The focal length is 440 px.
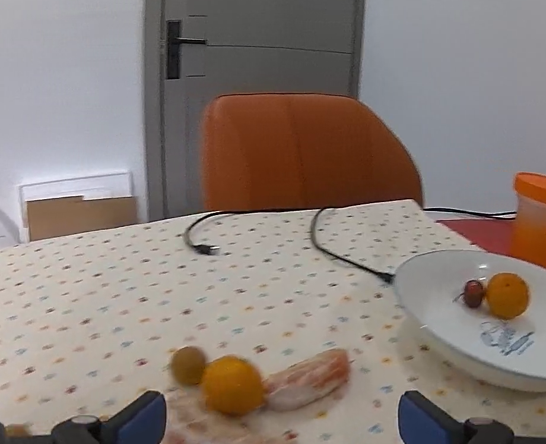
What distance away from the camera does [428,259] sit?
1.307ft

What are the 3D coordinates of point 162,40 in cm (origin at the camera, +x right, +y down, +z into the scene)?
(-41.5, -70.3, 155.4)

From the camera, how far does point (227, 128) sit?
0.671 meters

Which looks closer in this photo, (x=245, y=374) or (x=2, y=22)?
(x=245, y=374)

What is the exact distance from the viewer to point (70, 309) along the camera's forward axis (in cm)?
36.3

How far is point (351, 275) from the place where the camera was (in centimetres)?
43.5

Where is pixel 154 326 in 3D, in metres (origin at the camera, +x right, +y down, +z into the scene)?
(-0.098, 0.083, 0.344)

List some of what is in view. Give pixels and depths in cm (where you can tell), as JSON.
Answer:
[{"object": "little brownish-green round fruit", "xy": [187, 365], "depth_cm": 27.6}, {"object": "dotted tablecloth", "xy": [51, 312], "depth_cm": 35.9}, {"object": "white plate", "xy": [431, 312]}, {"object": "small dark red fruit", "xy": [472, 292], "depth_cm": 37.0}]

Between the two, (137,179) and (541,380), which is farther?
(137,179)

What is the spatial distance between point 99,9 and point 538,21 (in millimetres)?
1449

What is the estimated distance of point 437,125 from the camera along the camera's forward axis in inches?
54.18

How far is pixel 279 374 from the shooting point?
27.7 cm

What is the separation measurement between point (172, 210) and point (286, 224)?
4.203 ft

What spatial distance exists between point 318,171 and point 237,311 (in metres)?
0.490

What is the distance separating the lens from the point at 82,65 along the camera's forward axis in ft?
4.929

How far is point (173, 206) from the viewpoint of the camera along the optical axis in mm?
1776

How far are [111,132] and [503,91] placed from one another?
1.363m

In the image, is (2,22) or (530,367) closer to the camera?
(530,367)
